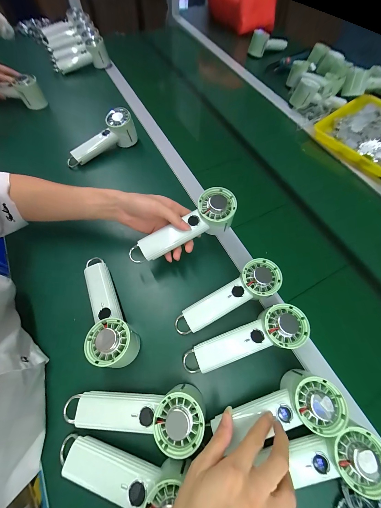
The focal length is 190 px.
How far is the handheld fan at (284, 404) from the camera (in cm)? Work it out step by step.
Endpoints: (232, 418), (345, 399)
Actual size ≈ 16.0 cm
Apparent size = sqrt((345 - 232)^2 + (418 - 399)^2) = 115 px
Depth = focal length * actual size / apparent size = 190 * 16.0 / 115 = 26.4 cm
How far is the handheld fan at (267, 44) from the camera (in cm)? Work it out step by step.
Endpoints: (251, 37), (286, 48)
Actual size ≈ 13.4 cm
Apparent size = sqrt((286 - 251)^2 + (48 - 37)^2) = 37 px
Depth = focal length * actual size / apparent size = 190 * 13.4 / 37 = 68.8 cm
